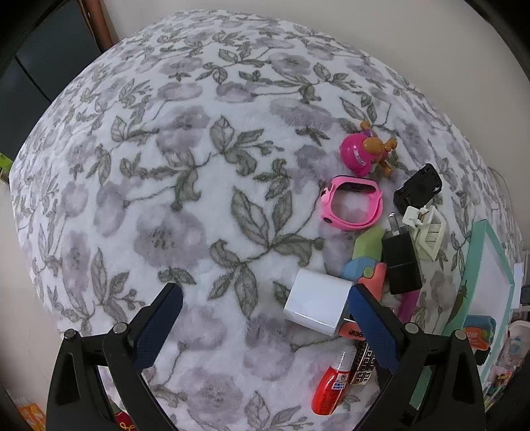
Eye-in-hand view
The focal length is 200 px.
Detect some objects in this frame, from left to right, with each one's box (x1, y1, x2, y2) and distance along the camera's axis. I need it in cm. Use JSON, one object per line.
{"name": "white plastic part", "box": [283, 269, 352, 336], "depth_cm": 13.3}
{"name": "red glue bottle", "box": [311, 343, 356, 415], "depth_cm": 13.0}
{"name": "pink wristband", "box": [321, 175, 383, 231], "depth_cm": 17.3}
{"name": "pink toy figure", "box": [340, 121, 397, 177], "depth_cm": 15.7}
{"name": "black gold patterned object", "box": [351, 341, 375, 385], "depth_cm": 13.7}
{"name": "green plastic block", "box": [352, 225, 385, 261], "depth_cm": 16.3}
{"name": "black plastic part", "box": [382, 231, 422, 295], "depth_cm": 13.6}
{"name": "black plastic part", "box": [394, 163, 442, 215], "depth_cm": 16.9}
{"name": "white plastic part", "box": [402, 206, 429, 229], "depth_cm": 16.3}
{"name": "white plastic part", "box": [416, 206, 447, 261], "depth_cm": 15.8}

